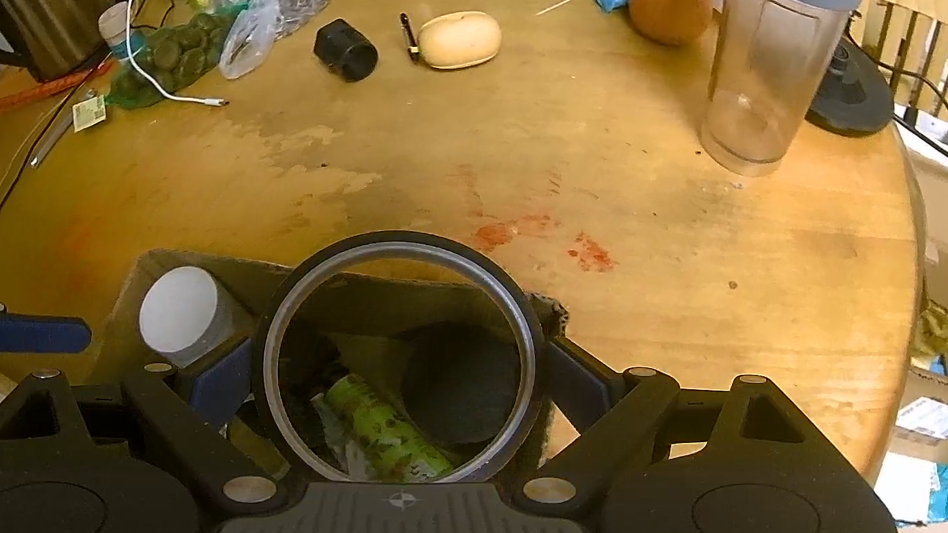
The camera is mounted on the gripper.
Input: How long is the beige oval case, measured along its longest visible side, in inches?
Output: 2.7 in
